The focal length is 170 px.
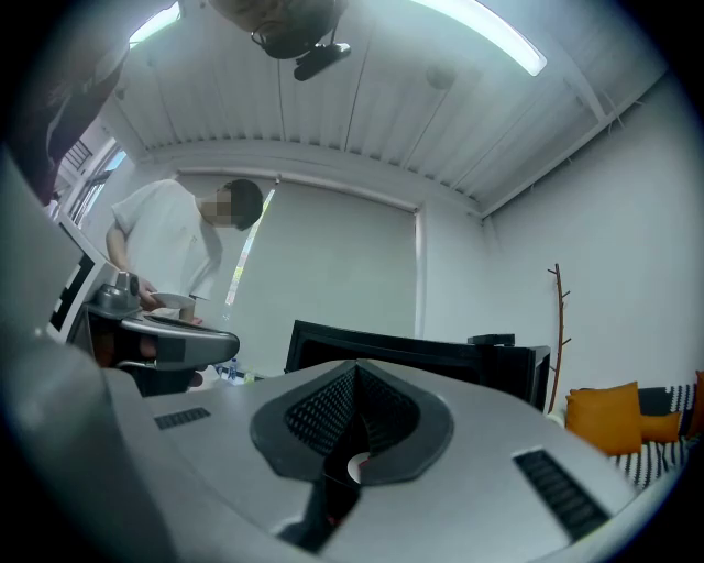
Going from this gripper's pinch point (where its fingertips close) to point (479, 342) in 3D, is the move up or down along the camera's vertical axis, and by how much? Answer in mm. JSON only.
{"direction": "down", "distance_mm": 28}

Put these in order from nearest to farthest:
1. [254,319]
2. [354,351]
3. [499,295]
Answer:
1. [354,351]
2. [254,319]
3. [499,295]

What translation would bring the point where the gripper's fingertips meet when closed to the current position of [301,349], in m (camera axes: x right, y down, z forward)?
(-0.099, 0.084, 0.204)

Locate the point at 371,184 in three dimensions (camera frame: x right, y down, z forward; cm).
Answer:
(18.9, -113.4, 178.5)

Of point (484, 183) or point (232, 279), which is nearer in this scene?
point (232, 279)

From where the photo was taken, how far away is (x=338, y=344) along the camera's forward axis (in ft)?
0.92

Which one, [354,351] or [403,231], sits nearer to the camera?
[354,351]

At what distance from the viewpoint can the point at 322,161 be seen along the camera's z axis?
1.63 meters

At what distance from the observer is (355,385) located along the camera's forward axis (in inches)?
3.99

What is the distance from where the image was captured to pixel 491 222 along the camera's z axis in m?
1.91

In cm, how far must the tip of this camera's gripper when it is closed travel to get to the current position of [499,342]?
18.4

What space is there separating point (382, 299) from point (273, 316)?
3.331 feet

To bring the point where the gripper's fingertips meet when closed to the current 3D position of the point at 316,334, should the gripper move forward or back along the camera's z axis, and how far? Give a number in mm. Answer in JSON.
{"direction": "forward", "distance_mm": 199}

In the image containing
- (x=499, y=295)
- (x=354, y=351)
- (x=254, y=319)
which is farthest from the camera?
(x=499, y=295)

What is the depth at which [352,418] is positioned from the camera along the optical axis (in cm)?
9.3

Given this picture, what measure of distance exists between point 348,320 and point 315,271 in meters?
0.56

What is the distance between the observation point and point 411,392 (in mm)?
65

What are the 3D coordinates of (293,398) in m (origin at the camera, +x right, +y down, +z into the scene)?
(-0.025, 0.047, 0.056)

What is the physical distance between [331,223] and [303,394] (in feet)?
5.91

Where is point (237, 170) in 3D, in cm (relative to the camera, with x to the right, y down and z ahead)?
(-146.7, -136.5, 158.4)

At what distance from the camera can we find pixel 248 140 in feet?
4.90

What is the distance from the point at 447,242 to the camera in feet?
5.79

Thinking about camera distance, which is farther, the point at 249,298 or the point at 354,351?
the point at 249,298

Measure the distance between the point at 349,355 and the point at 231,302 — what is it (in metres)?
1.53

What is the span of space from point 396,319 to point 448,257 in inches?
35.82

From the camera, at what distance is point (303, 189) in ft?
5.84

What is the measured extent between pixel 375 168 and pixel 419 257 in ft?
3.84
